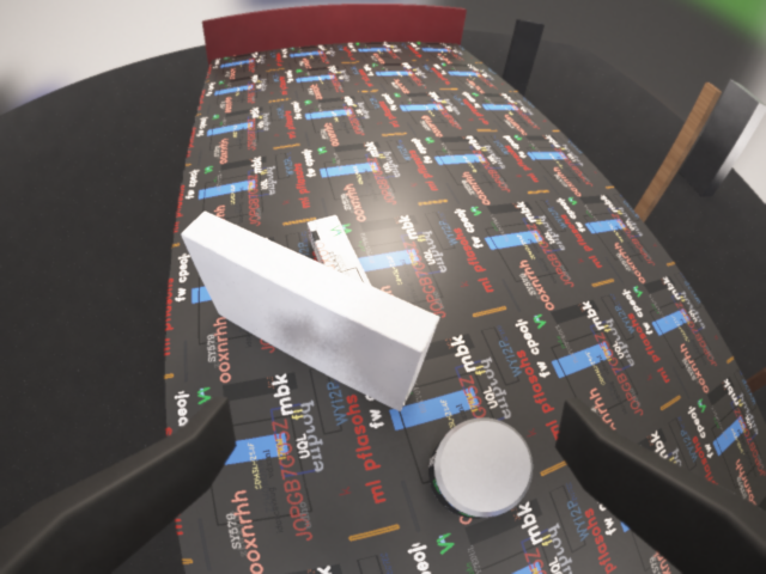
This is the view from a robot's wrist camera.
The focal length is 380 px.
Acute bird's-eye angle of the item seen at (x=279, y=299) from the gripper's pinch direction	26 deg
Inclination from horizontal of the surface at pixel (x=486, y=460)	0 deg
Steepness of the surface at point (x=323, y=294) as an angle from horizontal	0 deg
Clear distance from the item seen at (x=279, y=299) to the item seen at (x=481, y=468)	4.5 centimetres
